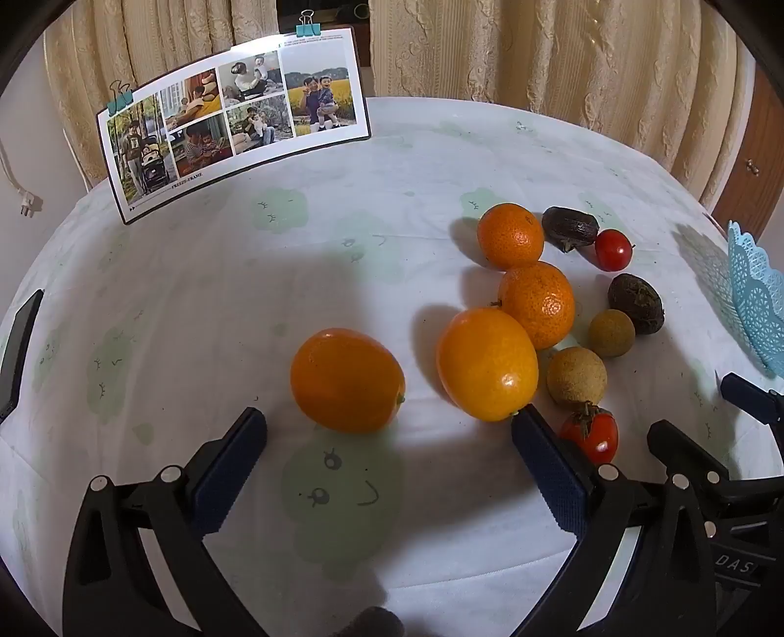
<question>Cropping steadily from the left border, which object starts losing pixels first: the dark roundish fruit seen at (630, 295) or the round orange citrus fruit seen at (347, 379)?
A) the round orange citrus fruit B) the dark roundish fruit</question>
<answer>A)</answer>
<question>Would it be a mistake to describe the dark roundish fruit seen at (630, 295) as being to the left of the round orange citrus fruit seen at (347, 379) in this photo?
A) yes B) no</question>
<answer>A)</answer>
